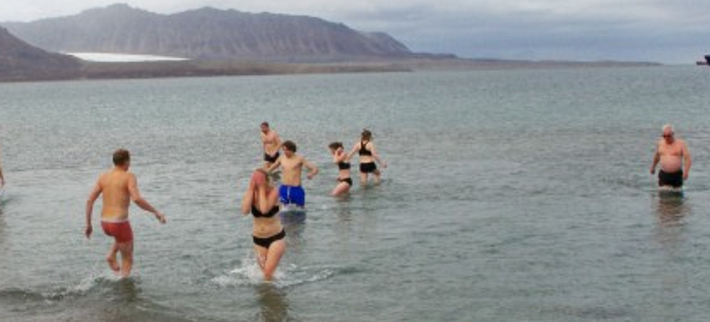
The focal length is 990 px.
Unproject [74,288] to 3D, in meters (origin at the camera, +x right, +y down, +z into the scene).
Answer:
(-4.06, 1.85, 13.96)

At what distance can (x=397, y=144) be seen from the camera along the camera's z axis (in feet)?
151

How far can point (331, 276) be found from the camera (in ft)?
49.5

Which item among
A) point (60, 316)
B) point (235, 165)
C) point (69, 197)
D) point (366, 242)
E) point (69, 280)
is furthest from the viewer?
point (235, 165)

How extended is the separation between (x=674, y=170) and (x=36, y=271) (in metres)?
15.3

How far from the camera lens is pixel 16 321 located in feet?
39.4

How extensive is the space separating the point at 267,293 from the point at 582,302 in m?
4.27

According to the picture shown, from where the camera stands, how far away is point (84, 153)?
139ft

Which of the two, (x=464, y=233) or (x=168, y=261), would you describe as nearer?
(x=168, y=261)

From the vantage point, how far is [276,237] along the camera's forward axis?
45.2 feet

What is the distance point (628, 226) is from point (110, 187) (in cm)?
1141

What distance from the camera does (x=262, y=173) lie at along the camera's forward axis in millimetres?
12810

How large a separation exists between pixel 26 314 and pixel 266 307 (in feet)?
10.2

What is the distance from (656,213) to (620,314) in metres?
9.38

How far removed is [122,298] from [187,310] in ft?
3.87

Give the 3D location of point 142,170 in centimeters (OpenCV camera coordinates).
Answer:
(-762, 34, 3488)

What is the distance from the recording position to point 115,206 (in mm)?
12922

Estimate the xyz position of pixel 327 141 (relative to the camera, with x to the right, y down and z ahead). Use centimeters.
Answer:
(-150, -104, 5249)

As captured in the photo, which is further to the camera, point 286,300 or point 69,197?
point 69,197

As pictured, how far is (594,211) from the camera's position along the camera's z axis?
22415 millimetres

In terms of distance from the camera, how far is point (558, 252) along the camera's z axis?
684 inches

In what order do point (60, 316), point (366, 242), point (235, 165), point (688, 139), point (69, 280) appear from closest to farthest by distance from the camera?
point (60, 316), point (69, 280), point (366, 242), point (235, 165), point (688, 139)
